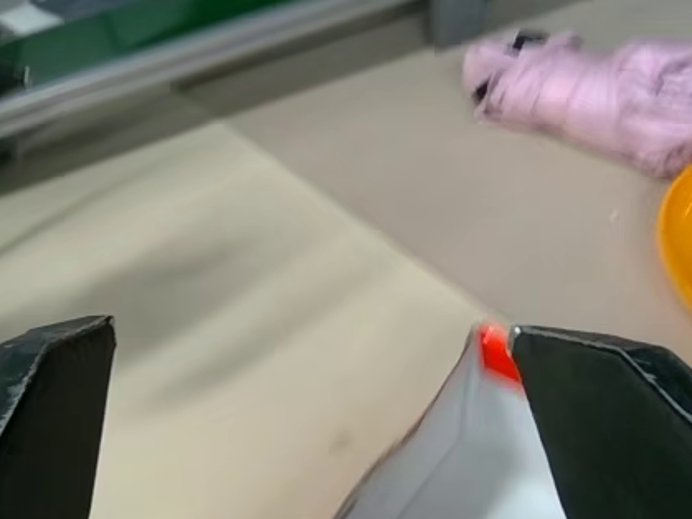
Tell me how much more distant the spot at <393, 323> is than the spot at <96, 394>. I need it in cm.
The spot at <393, 323> is farther by 27.0 centimeters.

How far off is the spot at <393, 323> from the spot at <405, 237> (cm)?
The distance is about 6.7 centimeters.

I need to know: is the spot at <200, 233> nearer the camera than the spot at <473, 19> is? Yes or no?
Yes

